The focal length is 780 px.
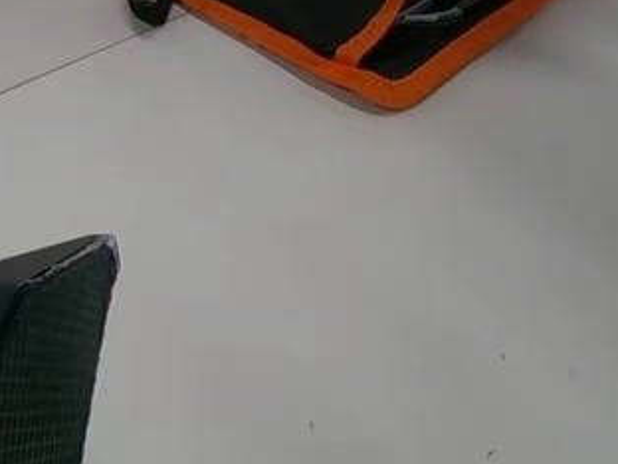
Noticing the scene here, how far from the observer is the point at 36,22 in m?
0.340

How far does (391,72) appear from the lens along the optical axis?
11.59 inches

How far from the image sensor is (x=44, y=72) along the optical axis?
1.029ft

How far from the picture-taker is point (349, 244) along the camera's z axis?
0.800ft

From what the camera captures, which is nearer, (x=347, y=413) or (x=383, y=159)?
(x=347, y=413)

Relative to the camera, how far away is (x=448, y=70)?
295mm

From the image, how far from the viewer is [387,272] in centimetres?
23.6

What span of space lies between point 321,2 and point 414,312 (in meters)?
0.152

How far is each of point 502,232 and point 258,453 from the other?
0.335 feet

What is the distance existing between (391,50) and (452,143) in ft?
0.178

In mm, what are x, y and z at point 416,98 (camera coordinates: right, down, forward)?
(40, -49, 285)

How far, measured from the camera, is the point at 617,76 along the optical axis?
0.298 m

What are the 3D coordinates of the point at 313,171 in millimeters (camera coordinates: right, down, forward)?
(2, -21, 267)

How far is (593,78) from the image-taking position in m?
0.298

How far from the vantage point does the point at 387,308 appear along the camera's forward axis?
0.228 metres

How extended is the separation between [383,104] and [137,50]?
0.111 metres

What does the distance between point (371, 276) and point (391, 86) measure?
0.085m

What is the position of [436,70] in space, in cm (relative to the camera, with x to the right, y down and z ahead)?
(4.8, -6.2, 29.4)

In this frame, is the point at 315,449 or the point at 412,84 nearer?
the point at 315,449

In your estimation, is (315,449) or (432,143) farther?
(432,143)
